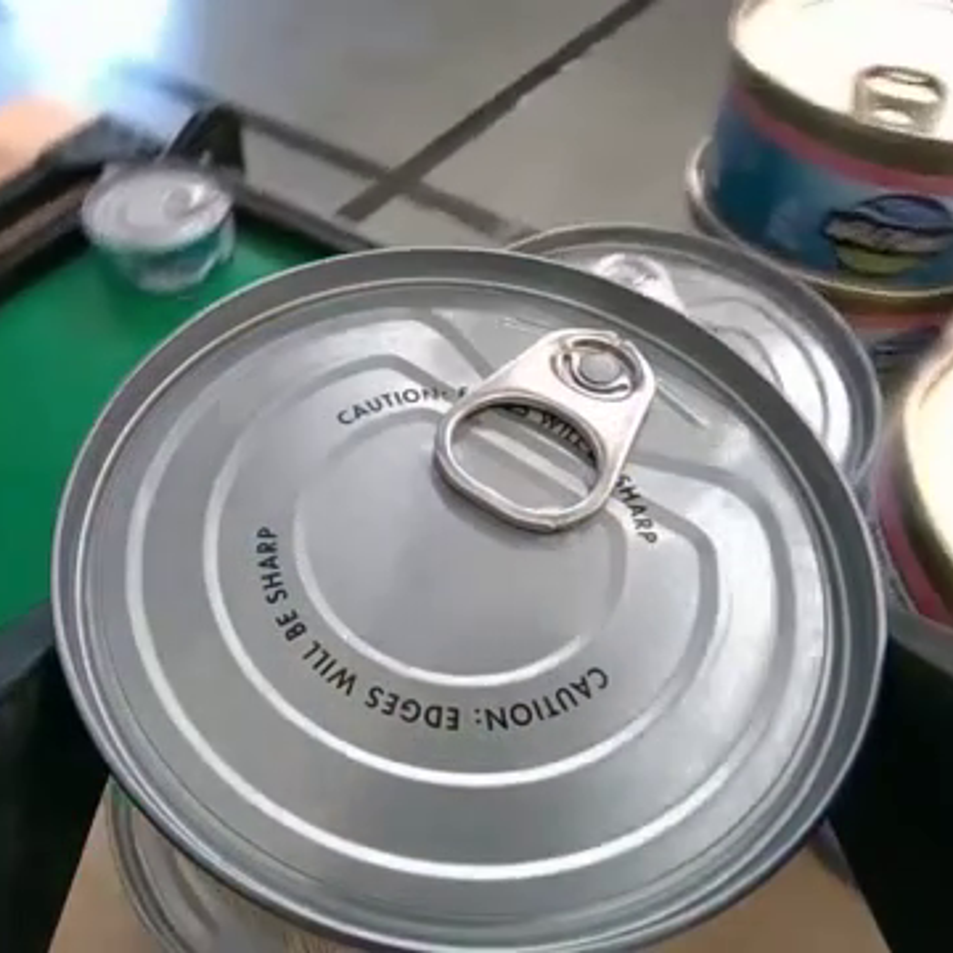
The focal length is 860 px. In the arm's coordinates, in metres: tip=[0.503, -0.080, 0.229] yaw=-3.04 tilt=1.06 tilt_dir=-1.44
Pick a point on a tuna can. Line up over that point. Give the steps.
Tuna can: at (393, 660)
Where the gripper would land: (470, 624)
Offset right in the image ~ -0.008 m
Offset up in the image ~ -0.018 m
Image right, in the arm's axes = (cos(yaw), sin(yaw)) = (cos(-3.04), sin(-3.04)) = (-0.995, -0.101)
Image up, in the arm's axes = (-sin(yaw), cos(yaw)) = (0.101, -0.995)
Move = offset right * image right + offset up * image up = -0.008 * (-0.995, -0.101) + (-0.018) * (0.101, -0.995) = (0.006, 0.019) m
New position = tip + move = (0.503, -0.080) + (0.006, 0.019) = (0.509, -0.061) m
Distance to move = sqrt(0.006**2 + 0.019**2) = 0.01992 m
Lined up to begin with (within 0.02 m)? 0.01992 < 0.02, so yes
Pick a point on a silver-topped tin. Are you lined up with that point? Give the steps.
Silver-topped tin: at (692, 273)
Where the gripper would land: (470, 624)
Offset right in the image ~ 0.060 m
Offset up in the image ~ 0.113 m
Image right, in the arm's axes = (cos(yaw), sin(yaw)) = (cos(-3.04), sin(-3.04)) = (-0.995, -0.101)
Image up, in the arm's axes = (-sin(yaw), cos(yaw)) = (0.101, -0.995)
Move = offset right * image right + offset up * image up = 0.060 * (-0.995, -0.101) + 0.113 * (0.101, -0.995) = (-0.048, -0.118) m
New position = tip + move = (0.503, -0.080) + (-0.048, -0.118) = (0.455, -0.198) m
Distance to move = sqrt((-0.048)**2 + (-0.118)**2) = 0.127 m
Lined up (within 0.02 m)? 0.127 >= 0.02, so no
